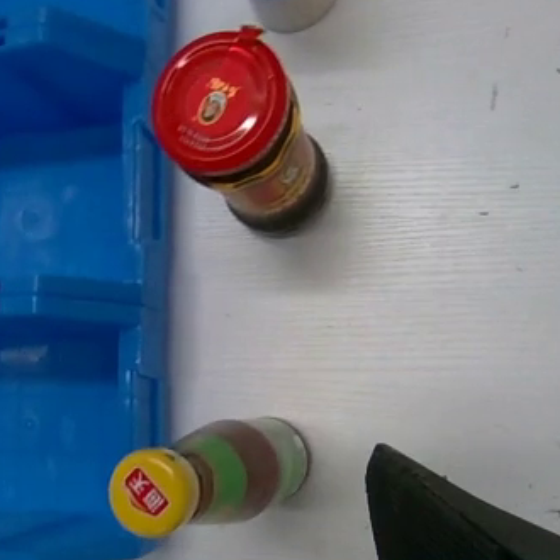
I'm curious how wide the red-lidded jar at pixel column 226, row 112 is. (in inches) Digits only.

2.4

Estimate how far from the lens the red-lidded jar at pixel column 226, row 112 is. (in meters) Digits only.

0.300

